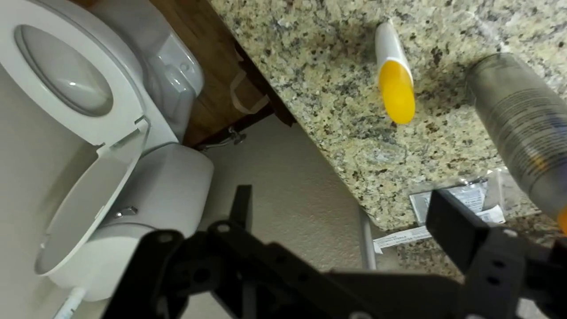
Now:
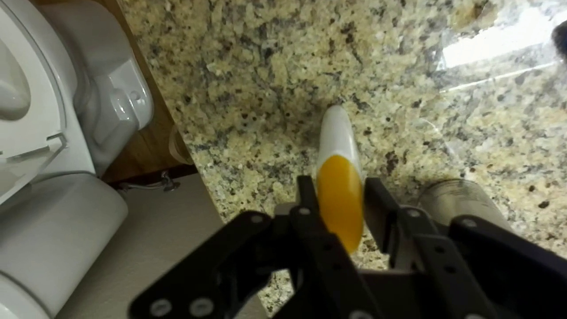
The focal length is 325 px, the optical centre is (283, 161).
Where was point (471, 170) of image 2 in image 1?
[505, 43]
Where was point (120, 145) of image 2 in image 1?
[187, 114]
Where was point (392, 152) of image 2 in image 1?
[436, 47]
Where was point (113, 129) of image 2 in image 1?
[176, 101]
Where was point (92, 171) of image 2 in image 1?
[175, 140]
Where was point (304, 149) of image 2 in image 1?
[364, 65]
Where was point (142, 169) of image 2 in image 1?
[209, 131]
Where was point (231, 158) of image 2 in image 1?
[309, 88]
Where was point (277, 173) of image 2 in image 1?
[347, 90]
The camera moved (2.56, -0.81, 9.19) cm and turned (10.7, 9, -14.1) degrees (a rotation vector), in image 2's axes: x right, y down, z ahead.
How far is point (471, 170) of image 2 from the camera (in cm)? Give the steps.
Same point in image 1: (505, 43)
Lens distortion: small
Corrected for the turn = (505, 43) rotated by (-10.7, -9, 14.1) degrees = (444, 159)
Parallax in x = 444 - 471 = -27 px
Pixels from centre = 444 - 283 = 161 px
Depth = (focal length * move right - pixels from centre * move ahead) / parallax = (325 * 2.56 - 161 * 9.19) / (-27) = (832 - 1479.59) / (-27) = -647.59 / (-27) = 24.0 cm
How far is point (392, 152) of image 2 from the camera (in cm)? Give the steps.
Same point in image 1: (436, 47)
Lens distortion: small
Corrected for the turn = (436, 47) rotated by (-10.7, -9, 14.1) degrees = (387, 146)
Parallax in y = 146 - 152 = -6 px, too small to triangulate
Estimated depth ~ 23.6 cm
